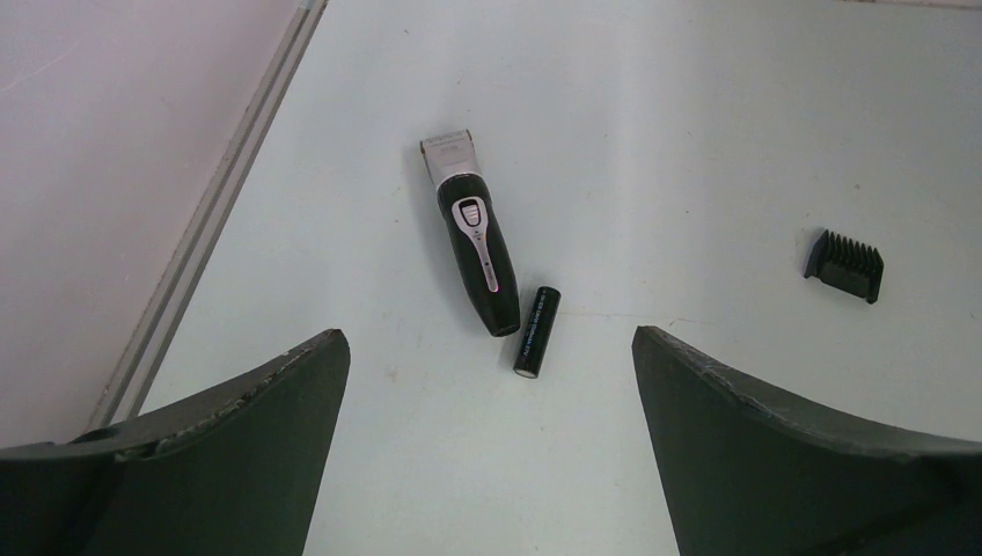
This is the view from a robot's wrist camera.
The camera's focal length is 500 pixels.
If the robot exchanged the positions of the black comb attachment and the short black cylinder at 536,333, would the black comb attachment appear on the right or left of the short black cylinder at 536,333?
left

Which direction, left or right from the camera's perspective, does the black comb attachment travel if someone pushes it directly away from the short black cylinder at 536,333?
right

